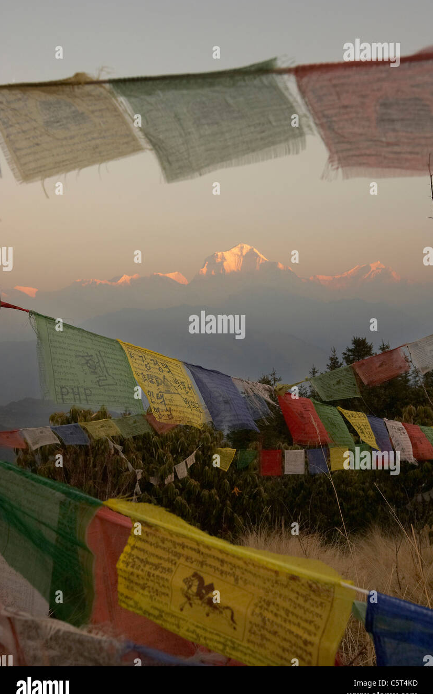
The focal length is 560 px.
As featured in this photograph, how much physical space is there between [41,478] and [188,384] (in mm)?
2114

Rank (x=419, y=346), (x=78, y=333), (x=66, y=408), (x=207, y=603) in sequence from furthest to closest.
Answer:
(x=66, y=408) → (x=419, y=346) → (x=78, y=333) → (x=207, y=603)

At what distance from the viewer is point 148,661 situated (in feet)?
6.61

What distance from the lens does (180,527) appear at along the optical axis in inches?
86.8

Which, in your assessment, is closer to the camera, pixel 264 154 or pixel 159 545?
pixel 159 545

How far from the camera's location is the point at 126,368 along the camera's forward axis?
391cm

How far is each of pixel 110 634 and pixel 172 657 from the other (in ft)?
0.92

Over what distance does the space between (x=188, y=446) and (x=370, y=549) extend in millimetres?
3811

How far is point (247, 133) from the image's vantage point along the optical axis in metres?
2.74

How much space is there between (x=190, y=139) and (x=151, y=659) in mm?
2278

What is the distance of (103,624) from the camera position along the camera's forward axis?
233cm

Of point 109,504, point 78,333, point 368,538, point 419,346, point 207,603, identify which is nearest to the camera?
point 207,603

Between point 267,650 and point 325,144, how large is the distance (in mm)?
2238

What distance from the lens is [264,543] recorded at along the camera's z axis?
7604 mm

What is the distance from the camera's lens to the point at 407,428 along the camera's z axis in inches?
301

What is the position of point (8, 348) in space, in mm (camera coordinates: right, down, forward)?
(-19255, 130, 51612)

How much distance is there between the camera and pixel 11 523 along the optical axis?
8.96 ft

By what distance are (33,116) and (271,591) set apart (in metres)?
2.37

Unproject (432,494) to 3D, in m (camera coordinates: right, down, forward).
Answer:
(3.75, 2.57, 9.66)

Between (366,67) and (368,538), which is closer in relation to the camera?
(366,67)

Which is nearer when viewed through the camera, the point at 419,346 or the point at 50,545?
the point at 50,545

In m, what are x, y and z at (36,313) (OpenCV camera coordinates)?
(-1.09, -0.20, 3.38)

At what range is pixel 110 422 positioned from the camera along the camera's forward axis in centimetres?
699
